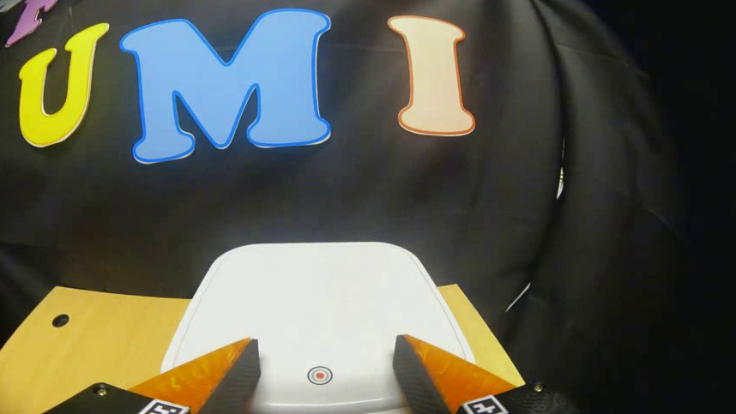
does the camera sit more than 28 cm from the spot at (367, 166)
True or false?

True

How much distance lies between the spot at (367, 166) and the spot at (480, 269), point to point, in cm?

41.9 cm

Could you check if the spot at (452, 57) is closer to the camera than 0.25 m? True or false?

False

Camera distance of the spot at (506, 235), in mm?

613 mm

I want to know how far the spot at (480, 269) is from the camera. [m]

0.642 m

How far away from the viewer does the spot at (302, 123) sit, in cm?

42.3 cm

